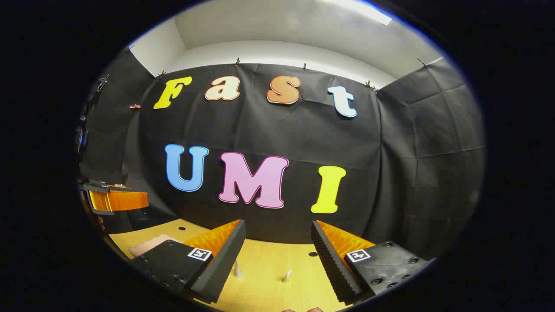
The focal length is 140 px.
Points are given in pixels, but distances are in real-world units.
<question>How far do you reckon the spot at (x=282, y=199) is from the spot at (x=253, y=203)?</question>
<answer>15.8 cm</answer>
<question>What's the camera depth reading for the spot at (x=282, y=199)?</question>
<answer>69.7 cm</answer>
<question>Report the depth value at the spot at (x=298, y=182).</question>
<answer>69.9 cm</answer>
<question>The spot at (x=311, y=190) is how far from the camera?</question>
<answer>69.7 cm</answer>
